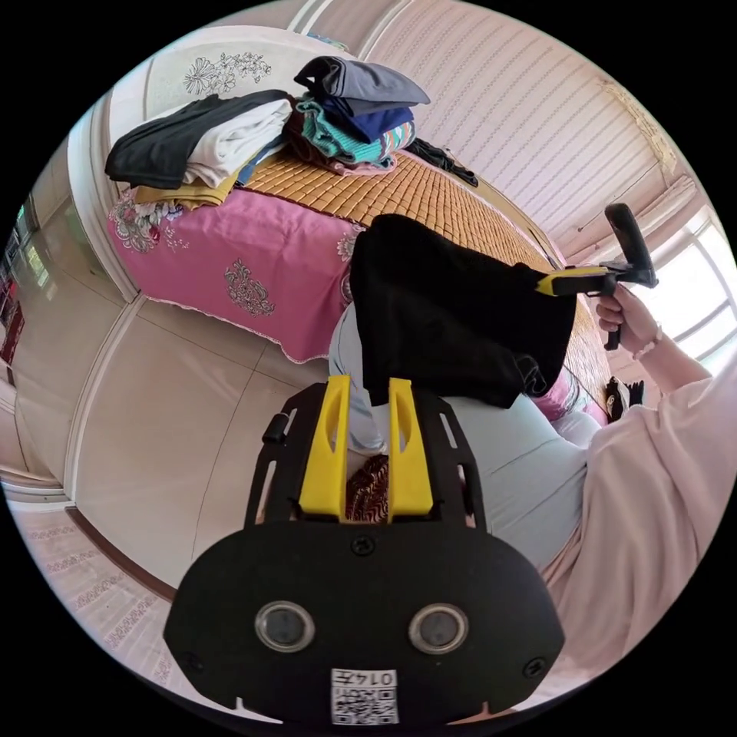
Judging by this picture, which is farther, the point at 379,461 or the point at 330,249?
the point at 379,461

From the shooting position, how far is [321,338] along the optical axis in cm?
45.5

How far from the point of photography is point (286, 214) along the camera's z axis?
283 mm

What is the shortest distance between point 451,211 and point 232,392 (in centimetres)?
90.6

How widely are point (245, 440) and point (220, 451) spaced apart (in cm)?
9.1

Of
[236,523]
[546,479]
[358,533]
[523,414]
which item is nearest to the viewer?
[358,533]

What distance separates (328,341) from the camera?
462mm

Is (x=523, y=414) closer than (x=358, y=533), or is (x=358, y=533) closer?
(x=358, y=533)

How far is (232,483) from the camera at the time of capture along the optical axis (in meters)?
0.541

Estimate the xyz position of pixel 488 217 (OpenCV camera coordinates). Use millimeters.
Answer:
(502, -675, 691)

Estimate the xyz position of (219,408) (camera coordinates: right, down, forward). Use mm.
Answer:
(-493, 104, 595)

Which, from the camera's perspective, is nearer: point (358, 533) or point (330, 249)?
point (358, 533)

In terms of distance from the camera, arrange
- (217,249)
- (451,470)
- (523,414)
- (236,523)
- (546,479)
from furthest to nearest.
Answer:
(236,523)
(217,249)
(523,414)
(546,479)
(451,470)

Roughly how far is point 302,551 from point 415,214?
57.1 cm

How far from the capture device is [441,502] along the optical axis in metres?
0.061

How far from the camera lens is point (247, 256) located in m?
0.298

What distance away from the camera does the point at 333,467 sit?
7.1cm

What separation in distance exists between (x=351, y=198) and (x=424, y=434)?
46.9 cm

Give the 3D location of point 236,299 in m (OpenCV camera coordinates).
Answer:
(-0.301, -0.170, 0.409)

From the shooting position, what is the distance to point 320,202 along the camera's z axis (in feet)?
1.037

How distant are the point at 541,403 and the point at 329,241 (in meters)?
0.616

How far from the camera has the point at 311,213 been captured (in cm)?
30.2

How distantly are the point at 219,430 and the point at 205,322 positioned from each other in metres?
0.399
